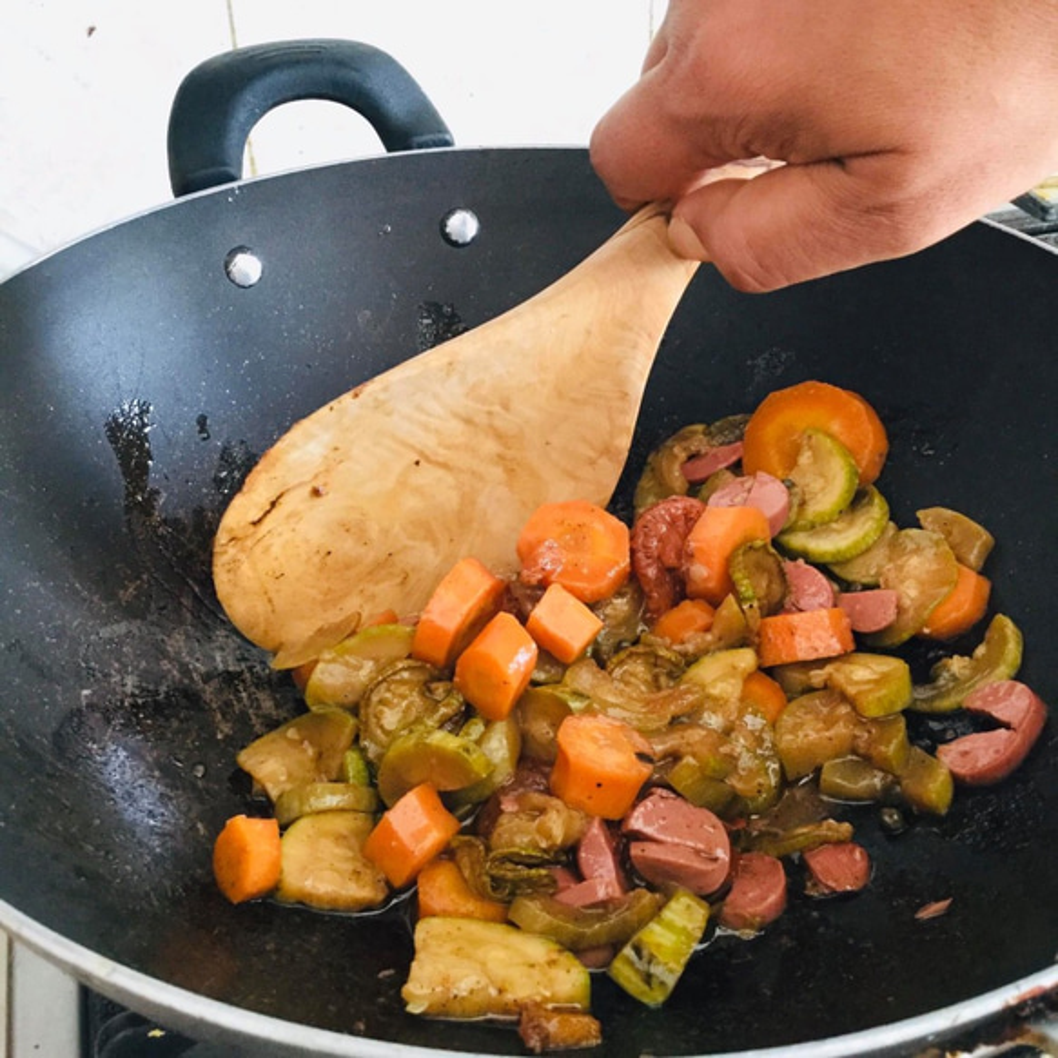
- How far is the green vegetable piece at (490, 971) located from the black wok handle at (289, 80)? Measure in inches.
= 9.4
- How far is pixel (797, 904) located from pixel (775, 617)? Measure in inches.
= 3.0
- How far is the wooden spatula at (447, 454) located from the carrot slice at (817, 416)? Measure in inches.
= 4.1
